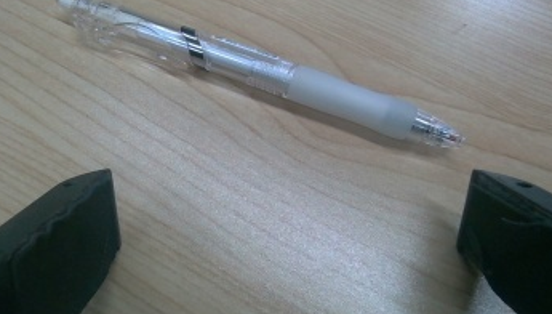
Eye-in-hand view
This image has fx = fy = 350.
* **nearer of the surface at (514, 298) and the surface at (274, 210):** the surface at (514, 298)
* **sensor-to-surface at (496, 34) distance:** 0.137 m
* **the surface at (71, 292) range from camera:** 0.063 m
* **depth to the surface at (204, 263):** 0.093 m
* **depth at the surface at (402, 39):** 0.134 m
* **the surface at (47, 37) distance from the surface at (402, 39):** 0.135 m
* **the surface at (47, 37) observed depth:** 0.128 m
